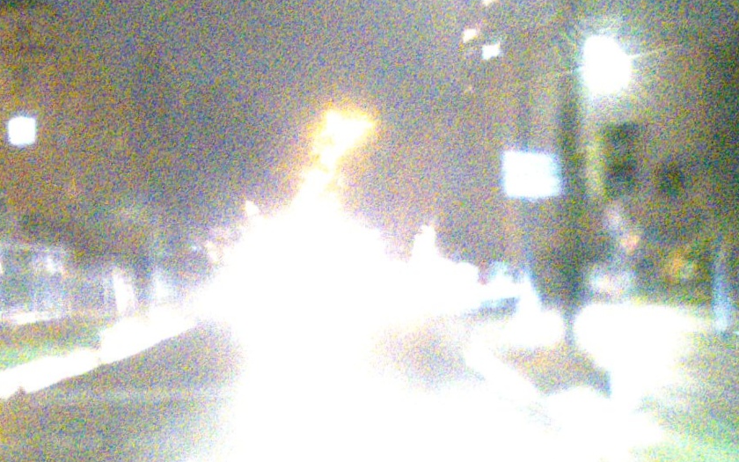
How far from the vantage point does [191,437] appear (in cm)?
1262

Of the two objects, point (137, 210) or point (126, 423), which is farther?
point (137, 210)

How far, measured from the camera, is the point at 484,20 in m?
25.0

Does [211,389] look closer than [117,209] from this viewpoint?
Yes

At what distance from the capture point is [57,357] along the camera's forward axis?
23333mm

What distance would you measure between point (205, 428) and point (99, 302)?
2417 cm

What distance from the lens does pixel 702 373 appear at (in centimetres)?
1730

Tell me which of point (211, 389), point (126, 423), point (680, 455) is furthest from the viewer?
point (211, 389)

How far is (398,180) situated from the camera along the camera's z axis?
2522 centimetres

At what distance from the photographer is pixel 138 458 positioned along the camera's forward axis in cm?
1148

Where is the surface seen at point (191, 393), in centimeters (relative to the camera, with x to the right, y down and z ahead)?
(-215, 188, 1721)

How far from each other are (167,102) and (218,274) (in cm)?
965

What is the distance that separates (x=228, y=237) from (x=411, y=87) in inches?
1833

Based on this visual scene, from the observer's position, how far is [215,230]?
7083 centimetres

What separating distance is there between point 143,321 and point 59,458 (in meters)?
23.1

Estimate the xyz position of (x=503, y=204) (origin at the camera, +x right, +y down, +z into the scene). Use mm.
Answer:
(2394, -446, 25262)

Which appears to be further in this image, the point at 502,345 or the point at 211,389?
the point at 502,345

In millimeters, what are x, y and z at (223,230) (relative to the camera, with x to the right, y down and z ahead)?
(-7229, -18, 70879)

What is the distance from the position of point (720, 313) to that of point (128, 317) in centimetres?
1649

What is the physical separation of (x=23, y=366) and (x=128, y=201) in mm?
16573

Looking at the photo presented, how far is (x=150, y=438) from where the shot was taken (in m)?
12.7

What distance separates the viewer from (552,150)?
82.4 ft

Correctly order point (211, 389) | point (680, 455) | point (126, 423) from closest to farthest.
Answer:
point (680, 455)
point (126, 423)
point (211, 389)
